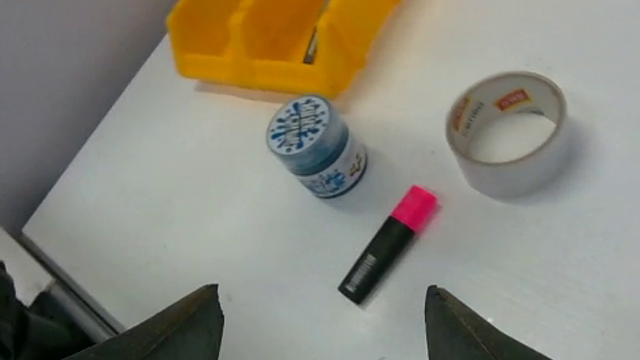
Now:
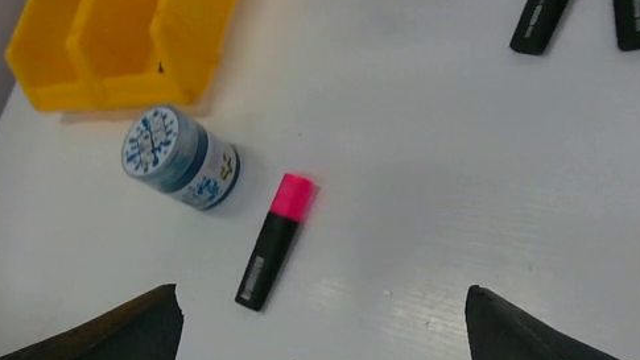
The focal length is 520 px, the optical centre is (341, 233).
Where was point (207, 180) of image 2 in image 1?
[338, 172]
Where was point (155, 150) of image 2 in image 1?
[301, 134]
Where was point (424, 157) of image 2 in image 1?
[552, 204]
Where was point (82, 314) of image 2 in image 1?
[184, 263]
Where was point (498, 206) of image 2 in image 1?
[618, 267]
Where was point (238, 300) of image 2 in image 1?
[341, 289]
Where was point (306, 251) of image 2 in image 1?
[416, 261]
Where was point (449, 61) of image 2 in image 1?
[597, 120]
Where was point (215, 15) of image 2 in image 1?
[373, 23]
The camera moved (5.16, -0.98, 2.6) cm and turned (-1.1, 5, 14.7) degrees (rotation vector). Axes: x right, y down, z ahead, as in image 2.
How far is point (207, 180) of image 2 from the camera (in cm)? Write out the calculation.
In image 1: (338, 172)
Lens distortion: small
With the camera's turn undone = (338, 172) rotated by (1.1, -5, -14.7) degrees = (276, 170)
Shift in x = 276 - 207 = 69 px
Pixels from centre = 276 - 341 = -65 px
Depth = (focal length * move right - pixels from centre * move ahead) / shift = (520 * 5.16 - (-65) * 2.6) / 69 = (2683.2 - (-169)) / 69 = 2852.2 / 69 = 41.3 cm
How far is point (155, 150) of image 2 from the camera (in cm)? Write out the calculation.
In image 1: (301, 134)
Lens distortion: small
With the camera's turn undone = (301, 134) rotated by (1.1, -5, -14.7) degrees = (230, 142)
Shift in x = 230 - 155 = 75 px
Pixels from centre = 230 - 341 = -111 px
Depth = (focal length * move right - pixels from centre * move ahead) / shift = (520 * 5.16 - (-111) * 2.6) / 75 = (2683.2 - (-288.6)) / 75 = 2971.8 / 75 = 39.6 cm
